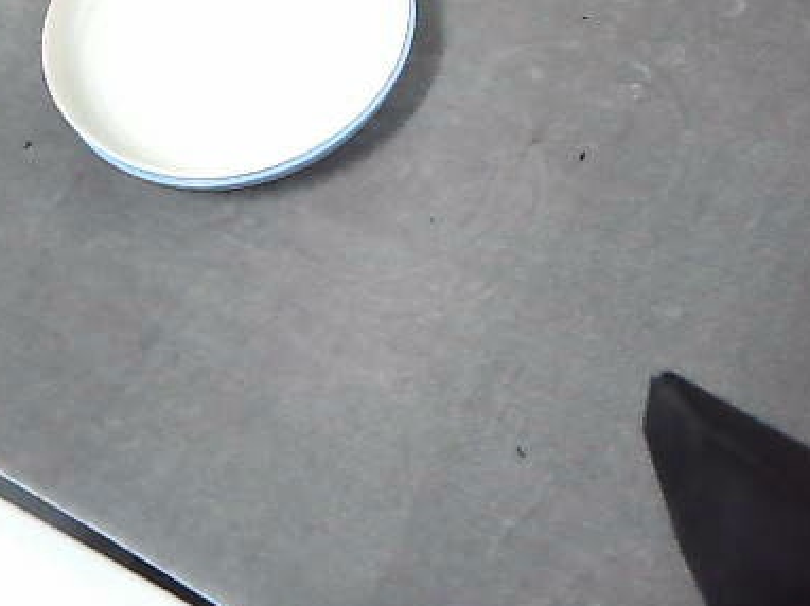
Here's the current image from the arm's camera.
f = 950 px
Operator: Before grasping the white plate at <225, 22>, does the gripper need to go left?
Robot: Yep.
Operator: Distance from the jaw tips to the white plate at <225, 22> along the approach axis? No need to be exact.
Robot: I'd say 43 cm.
